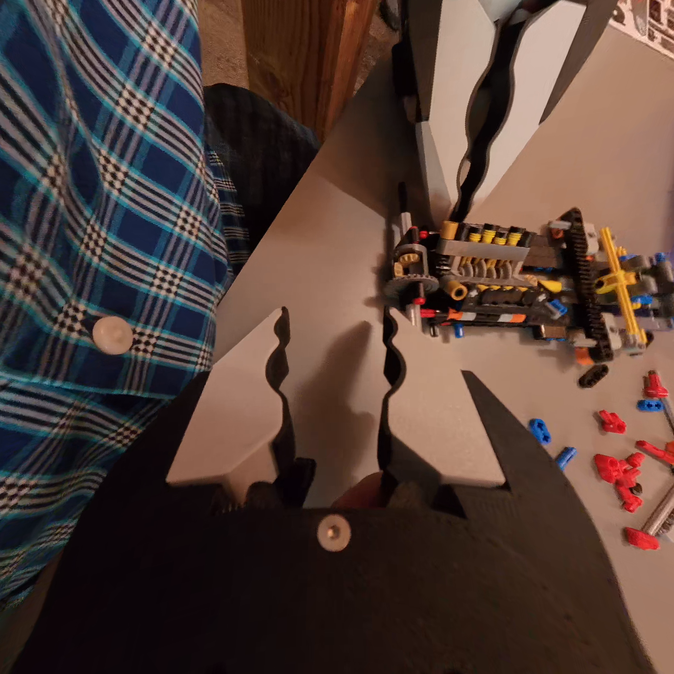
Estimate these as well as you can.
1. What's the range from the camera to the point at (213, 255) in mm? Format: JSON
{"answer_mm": 140}
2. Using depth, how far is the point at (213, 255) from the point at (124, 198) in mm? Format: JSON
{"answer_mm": 47}
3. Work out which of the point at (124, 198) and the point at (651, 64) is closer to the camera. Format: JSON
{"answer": "point at (124, 198)"}
